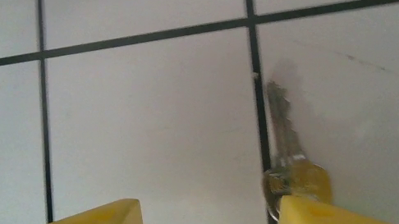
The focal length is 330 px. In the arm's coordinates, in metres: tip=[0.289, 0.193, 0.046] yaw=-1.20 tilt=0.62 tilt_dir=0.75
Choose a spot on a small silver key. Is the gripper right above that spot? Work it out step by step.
Small silver key: at (285, 141)
Going straight down, the gripper lands at: (233, 190)
Error right in the picture: about 0.021 m
Error up in the picture: about 0.020 m
Picture right, in the arm's axes = (cos(yaw), sin(yaw)) = (cos(-1.20), sin(-1.20)) = (0.362, -0.932)
Picture up, in the arm's axes = (-sin(yaw), cos(yaw)) = (0.932, 0.362)
Move = error right * picture right + error up * picture up = 0.021 * (0.362, -0.932) + 0.020 * (0.932, 0.362) = (0.026, -0.012) m
New position = tip + move = (0.289, 0.193) + (0.026, -0.012) = (0.315, 0.181) m
Length of the move = sqrt(0.026^2 + (-0.012)^2) = 0.029 m
Lined up (within 0.02 m)? 0.029 >= 0.02, so no
